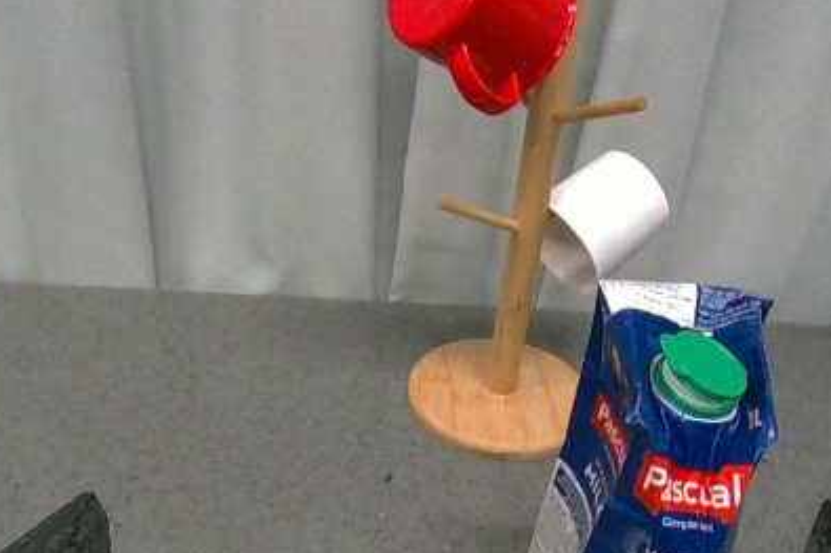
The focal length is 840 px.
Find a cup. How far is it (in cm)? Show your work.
Location: (611, 205)
Edges: (548, 268), (644, 168)
Span in pixels = sqrt((644 - 548)^2 + (268 - 168)^2) = 139 px
Actual span: about 9.2 cm
Distance = focal length * actual span / span in pixels = 840 * 9.2 / 139 = 55.6 cm
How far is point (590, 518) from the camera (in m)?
0.332
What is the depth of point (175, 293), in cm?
69.9
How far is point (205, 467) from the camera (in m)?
0.521
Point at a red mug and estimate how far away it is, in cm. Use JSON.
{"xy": [480, 5], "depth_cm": 38.5}
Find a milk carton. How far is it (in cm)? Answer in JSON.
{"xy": [672, 429], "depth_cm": 29.0}
